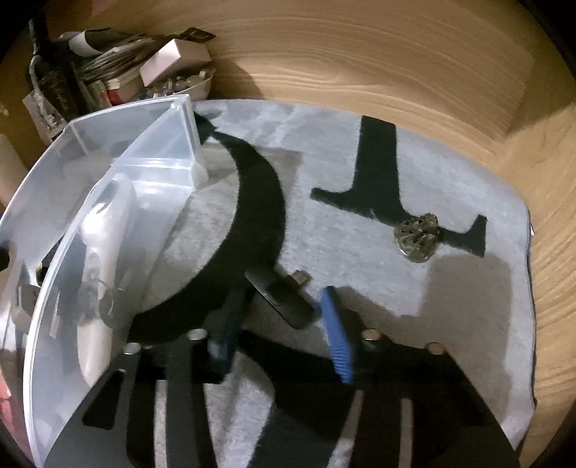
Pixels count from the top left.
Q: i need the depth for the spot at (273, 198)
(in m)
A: Roughly 0.161m.
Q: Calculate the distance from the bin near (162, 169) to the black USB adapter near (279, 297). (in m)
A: Roughly 0.143m.
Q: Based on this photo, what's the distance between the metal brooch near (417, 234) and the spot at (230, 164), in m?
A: Roughly 0.156m.
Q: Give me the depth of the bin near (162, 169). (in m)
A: Roughly 0.164m.
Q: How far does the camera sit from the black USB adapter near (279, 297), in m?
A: Roughly 0.122m.
